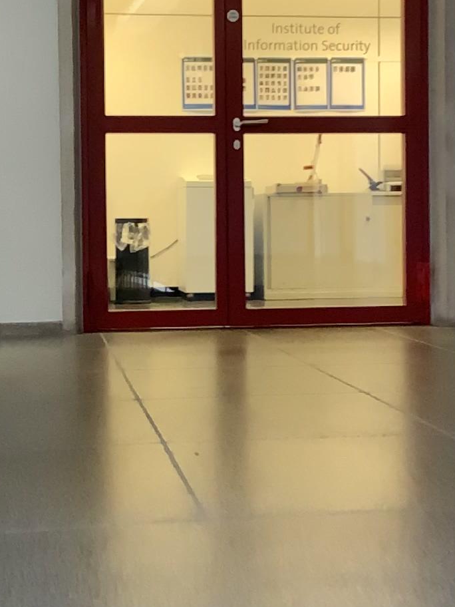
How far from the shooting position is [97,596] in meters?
1.57

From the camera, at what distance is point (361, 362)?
13.2 feet

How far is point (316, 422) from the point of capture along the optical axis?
2831 millimetres

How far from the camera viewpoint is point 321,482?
2.19m

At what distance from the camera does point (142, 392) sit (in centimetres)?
328

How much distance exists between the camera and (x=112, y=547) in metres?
1.78
